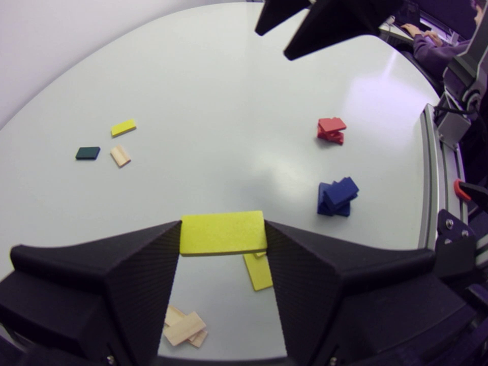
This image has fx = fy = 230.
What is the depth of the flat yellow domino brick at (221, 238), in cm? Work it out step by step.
Physical size ≈ 2.5 cm
Edge pixels: (220, 213), (223, 254)
Apparent size = sqrt((223 - 220)^2 + (254 - 213)^2) = 41 px
Depth = focal length * physical size / apparent size = 230 * 2.5 / 41 = 14.0 cm
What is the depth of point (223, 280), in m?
0.215
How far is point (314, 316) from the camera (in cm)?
6.5
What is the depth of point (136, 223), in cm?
25.6
